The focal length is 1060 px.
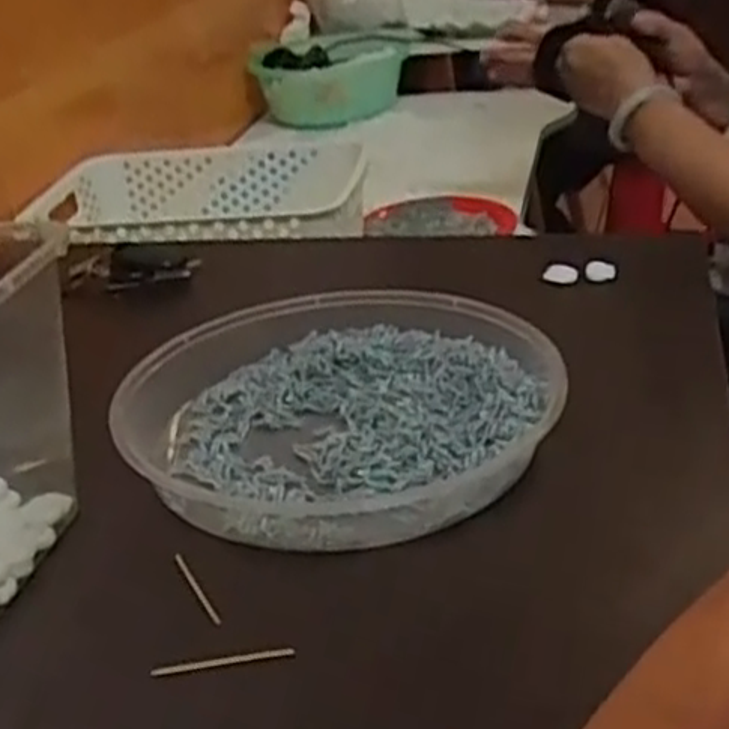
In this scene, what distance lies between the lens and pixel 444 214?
1.183 meters

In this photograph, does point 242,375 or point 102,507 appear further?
point 242,375

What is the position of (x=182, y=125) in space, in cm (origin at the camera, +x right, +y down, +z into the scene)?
(-29.4, -38.4, 171.9)

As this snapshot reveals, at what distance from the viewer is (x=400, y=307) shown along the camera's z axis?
64.9cm

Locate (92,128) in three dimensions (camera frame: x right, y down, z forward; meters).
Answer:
(-0.453, -0.391, 1.770)

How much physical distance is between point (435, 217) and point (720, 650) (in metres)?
0.911

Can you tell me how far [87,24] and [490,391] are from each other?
4.113 ft

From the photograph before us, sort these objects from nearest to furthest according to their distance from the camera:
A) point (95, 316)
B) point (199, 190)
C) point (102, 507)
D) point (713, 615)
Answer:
point (713, 615), point (102, 507), point (95, 316), point (199, 190)

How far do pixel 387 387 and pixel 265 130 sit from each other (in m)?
1.163

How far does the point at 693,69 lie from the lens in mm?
1083

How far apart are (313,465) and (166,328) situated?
0.293 m

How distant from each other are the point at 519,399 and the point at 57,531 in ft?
0.816

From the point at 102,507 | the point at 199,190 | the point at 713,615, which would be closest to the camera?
the point at 713,615

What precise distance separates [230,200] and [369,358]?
21.68 inches

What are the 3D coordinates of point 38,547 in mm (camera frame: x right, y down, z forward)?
(-158, 89, 501)

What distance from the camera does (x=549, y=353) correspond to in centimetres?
57.5

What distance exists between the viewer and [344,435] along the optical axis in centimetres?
56.1

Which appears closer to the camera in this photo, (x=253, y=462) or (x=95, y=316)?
(x=253, y=462)

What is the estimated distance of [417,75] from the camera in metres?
1.756

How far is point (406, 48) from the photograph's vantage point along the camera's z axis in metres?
1.700

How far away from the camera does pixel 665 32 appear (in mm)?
1043

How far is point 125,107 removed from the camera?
5.610ft
